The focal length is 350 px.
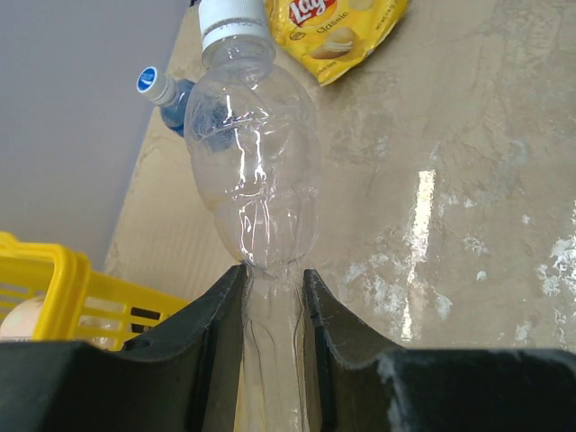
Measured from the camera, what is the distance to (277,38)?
21.59 inches

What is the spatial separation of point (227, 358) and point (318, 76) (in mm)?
447

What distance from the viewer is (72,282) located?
0.872 ft

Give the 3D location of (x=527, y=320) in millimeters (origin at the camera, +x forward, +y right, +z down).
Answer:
(318, 215, 93)

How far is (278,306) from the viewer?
0.419ft

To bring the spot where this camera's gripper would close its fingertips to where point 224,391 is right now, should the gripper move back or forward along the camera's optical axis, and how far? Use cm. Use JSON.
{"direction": "back", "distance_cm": 5.5}

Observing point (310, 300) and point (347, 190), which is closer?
point (310, 300)

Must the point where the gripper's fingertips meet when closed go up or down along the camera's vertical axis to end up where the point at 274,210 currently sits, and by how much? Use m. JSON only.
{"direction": "up", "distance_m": 0.028}

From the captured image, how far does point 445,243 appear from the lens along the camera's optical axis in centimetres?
37.1

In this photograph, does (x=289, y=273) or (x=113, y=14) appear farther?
(x=113, y=14)

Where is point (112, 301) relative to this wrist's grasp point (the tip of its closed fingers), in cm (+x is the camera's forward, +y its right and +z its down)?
(16.2, -15.3, 5.0)

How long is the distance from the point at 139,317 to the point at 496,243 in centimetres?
36.1

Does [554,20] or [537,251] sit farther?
[554,20]

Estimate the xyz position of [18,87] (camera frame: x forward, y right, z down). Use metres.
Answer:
(0.509, -0.404, -0.192)

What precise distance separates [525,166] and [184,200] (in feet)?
1.55

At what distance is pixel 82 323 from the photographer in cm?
28.4

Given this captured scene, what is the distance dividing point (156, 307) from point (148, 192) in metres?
0.32

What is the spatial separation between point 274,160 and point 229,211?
29mm

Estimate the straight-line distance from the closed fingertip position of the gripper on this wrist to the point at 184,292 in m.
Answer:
0.41

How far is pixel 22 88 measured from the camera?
0.51 m

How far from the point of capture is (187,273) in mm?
524

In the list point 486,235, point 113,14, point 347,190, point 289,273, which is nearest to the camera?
point 289,273

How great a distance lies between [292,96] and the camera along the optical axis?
0.15 meters

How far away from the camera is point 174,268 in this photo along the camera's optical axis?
0.54 m

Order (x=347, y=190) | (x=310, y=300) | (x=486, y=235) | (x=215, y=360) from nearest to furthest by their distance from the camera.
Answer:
(x=215, y=360)
(x=310, y=300)
(x=486, y=235)
(x=347, y=190)

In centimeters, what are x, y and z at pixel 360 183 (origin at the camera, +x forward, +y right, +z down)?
(43.9, 8.3, -4.5)

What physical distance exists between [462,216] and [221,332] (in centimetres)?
34.7
